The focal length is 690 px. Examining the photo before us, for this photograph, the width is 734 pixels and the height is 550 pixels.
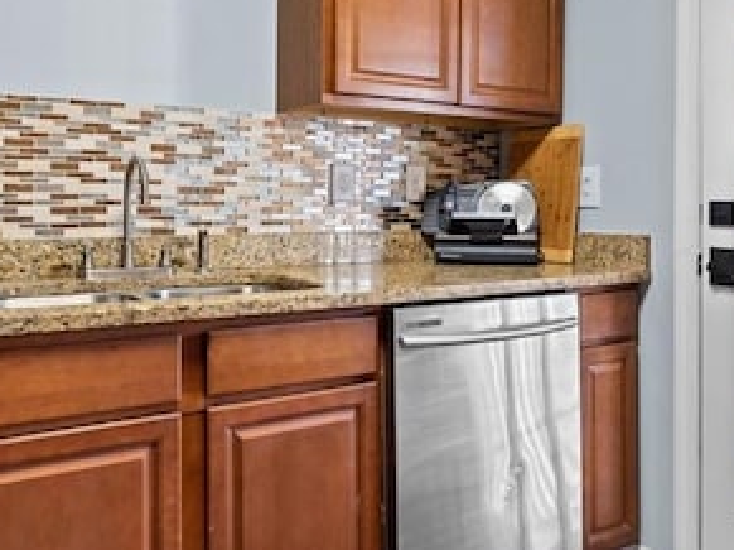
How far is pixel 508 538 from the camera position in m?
1.81

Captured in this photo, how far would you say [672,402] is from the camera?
206 centimetres

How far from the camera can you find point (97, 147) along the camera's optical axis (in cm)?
179

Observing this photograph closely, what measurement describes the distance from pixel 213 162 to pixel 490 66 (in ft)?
3.04

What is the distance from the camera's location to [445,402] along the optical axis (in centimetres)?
166

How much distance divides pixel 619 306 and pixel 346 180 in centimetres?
90

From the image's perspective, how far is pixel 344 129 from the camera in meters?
2.23

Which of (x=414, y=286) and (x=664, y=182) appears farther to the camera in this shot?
(x=664, y=182)

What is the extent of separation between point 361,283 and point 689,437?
104 cm

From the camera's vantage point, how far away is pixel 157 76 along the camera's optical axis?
1.87 meters

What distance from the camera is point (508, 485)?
1.79 metres

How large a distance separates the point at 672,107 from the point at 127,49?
1.55 metres

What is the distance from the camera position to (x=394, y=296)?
1562 mm

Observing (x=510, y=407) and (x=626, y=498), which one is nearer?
(x=510, y=407)

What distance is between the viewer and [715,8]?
187 cm

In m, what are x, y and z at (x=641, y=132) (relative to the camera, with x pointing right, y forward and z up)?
(0.82, 2.09, 0.44)

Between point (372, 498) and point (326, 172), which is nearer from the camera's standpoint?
point (372, 498)

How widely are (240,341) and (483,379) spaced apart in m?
0.62

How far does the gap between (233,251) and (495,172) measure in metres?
1.11

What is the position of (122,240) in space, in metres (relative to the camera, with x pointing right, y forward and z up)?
(-0.67, 1.83, 0.10)

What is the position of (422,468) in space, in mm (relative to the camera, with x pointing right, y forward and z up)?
(120, 1642, -429)
